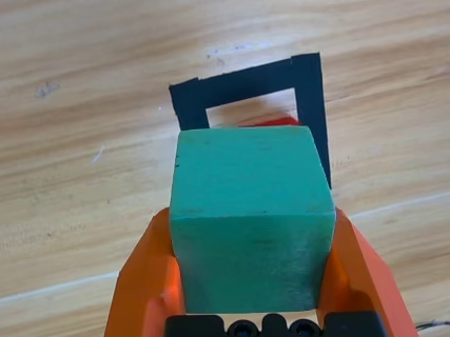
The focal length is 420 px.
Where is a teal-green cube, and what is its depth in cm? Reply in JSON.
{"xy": [253, 213], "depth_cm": 10.1}
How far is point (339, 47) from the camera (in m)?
0.276
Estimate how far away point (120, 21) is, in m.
0.253
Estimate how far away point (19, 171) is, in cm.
28.4
